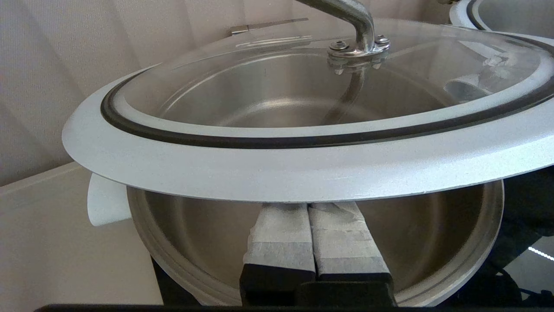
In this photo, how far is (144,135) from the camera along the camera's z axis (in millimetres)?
114

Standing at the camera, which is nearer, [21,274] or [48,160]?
[21,274]

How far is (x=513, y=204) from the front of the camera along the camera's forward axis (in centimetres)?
35.9

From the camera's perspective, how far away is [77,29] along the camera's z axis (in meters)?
0.326

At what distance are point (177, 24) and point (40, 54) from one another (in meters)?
0.158

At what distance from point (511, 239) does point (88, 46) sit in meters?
0.552

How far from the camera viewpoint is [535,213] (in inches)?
13.94

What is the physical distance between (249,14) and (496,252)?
0.434 metres

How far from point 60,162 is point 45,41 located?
17.2 cm

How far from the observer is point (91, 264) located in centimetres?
30.6

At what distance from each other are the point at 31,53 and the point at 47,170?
0.152 meters

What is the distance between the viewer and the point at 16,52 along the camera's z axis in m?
0.313

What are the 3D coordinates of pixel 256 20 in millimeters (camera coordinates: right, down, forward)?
(-31, -206, 416)

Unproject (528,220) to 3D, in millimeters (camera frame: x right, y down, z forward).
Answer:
(308, 74, 347)

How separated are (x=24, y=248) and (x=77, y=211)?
0.200 feet

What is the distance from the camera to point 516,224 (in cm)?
34.3

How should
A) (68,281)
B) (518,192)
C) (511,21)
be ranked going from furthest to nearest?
(511,21) → (518,192) → (68,281)

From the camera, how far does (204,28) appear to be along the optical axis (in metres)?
0.390

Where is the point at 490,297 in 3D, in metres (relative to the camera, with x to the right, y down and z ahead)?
(0.219, 0.140, 0.290)

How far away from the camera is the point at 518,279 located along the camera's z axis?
0.996 ft

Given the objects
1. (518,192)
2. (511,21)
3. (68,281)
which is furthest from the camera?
(511,21)

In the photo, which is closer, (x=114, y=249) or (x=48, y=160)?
(x=114, y=249)

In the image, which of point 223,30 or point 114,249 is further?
point 223,30
